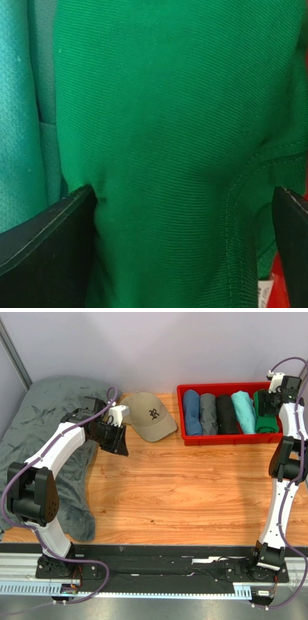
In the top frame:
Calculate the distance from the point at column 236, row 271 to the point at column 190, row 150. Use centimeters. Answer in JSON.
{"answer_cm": 4.3}
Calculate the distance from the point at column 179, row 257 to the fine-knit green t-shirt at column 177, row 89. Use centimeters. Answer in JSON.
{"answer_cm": 5.1}
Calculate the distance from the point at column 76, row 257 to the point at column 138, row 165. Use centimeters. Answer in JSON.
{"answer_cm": 3.1}
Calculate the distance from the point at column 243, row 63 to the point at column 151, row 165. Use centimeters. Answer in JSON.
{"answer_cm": 4.1}
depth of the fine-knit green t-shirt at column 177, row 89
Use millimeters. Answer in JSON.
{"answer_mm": 123}
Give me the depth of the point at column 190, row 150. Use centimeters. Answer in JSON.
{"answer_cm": 12.5}
